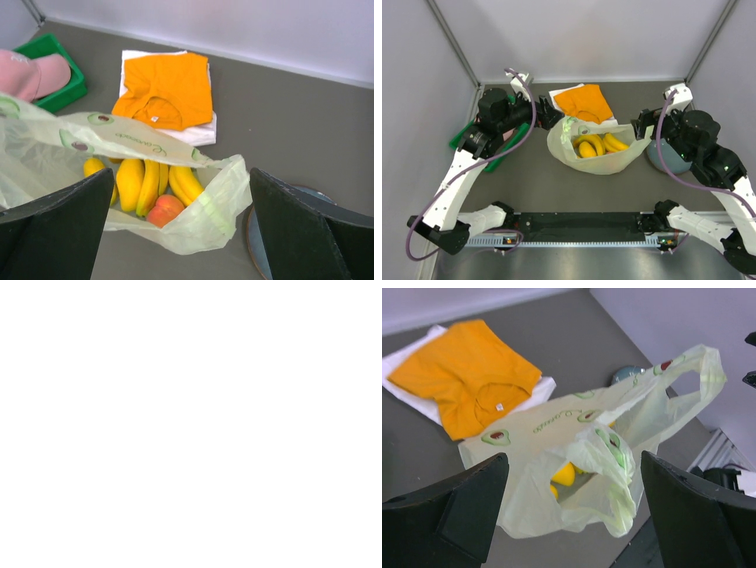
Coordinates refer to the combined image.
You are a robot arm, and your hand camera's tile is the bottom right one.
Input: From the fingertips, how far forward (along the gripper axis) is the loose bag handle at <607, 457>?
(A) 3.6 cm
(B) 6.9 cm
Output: B
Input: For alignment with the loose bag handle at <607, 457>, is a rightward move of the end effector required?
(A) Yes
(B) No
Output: A
